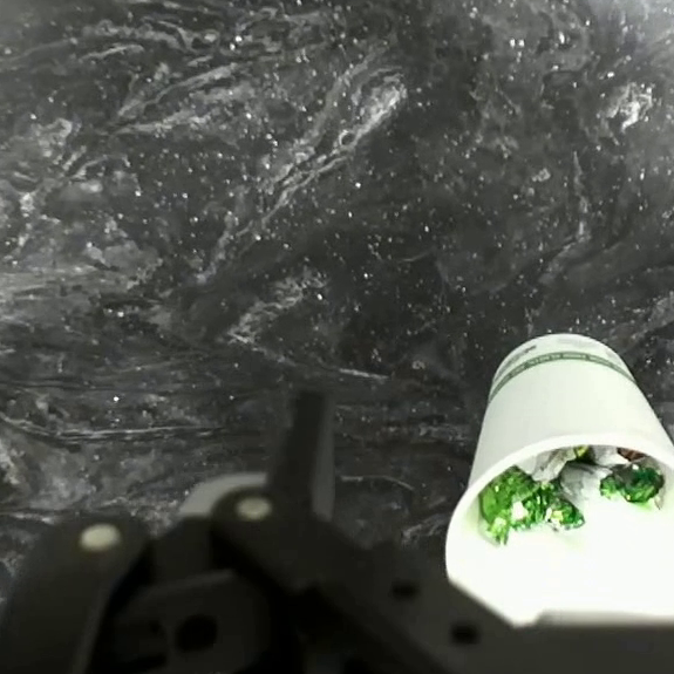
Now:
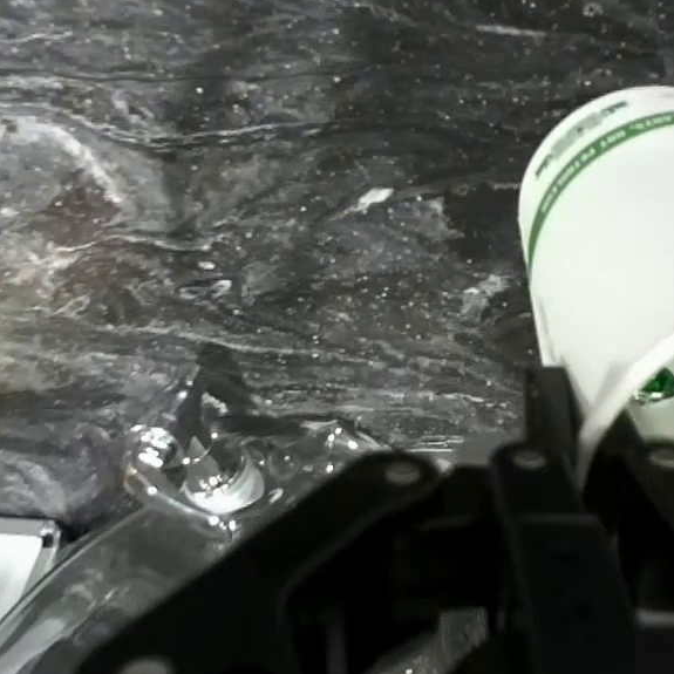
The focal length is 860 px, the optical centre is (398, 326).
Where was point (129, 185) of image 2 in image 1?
[30, 470]
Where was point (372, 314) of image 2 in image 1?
hidden
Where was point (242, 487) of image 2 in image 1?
out of view
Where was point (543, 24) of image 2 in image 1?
[385, 371]
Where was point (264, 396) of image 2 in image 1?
hidden
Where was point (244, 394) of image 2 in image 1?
hidden
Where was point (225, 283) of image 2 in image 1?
hidden
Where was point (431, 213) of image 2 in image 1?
hidden
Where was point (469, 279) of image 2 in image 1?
hidden
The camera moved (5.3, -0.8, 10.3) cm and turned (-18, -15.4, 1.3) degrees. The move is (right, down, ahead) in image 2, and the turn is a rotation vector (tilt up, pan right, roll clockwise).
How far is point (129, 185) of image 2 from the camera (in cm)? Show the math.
Match in image 1: (30, 470)
Lens distortion: small
Corrected for the turn = (30, 470) rotated by (18, 15.4, -1.3) degrees = (283, 201)
Parallax in x = 283 - 129 = 154 px
Pixels from centre = 283 - 398 = -115 px
Depth = (focal length * move right - pixels from centre * move ahead) / parallax = (860 * 5.3 - (-115) * 10.3) / 154 = (4558 - (-1184.5)) / 154 = 5742.5 / 154 = 37.3 cm
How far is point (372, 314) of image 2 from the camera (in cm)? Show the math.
Match in image 1: hidden, so can't triangulate
Depth: about 37.7 cm
